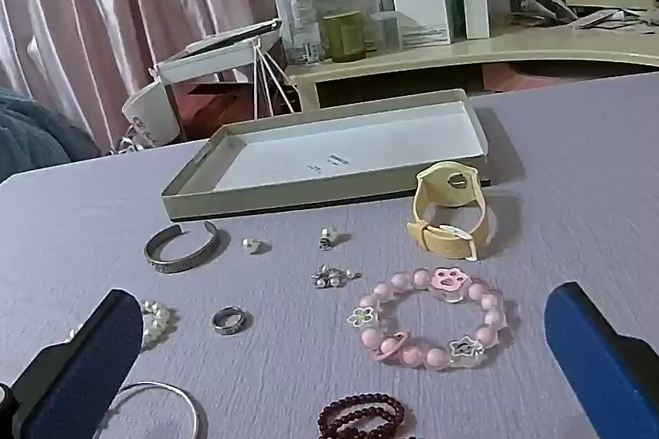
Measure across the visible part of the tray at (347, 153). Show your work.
Real size ≈ 31.8 cm
Edges: (171, 182), (483, 133)
Apparent size = √((483 − 171)² + (182 − 133)²) = 316 px
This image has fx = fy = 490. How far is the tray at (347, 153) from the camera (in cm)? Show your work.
Distance from the camera = focal length × real size / apparent size = 490 × 31.8 / 316 = 49.3 cm
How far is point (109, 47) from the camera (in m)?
1.230
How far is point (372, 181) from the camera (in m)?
0.396
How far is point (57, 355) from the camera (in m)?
0.073
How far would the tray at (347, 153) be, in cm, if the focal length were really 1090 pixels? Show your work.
Distance from the camera = focal length × real size / apparent size = 1090 × 31.8 / 316 = 109.7 cm
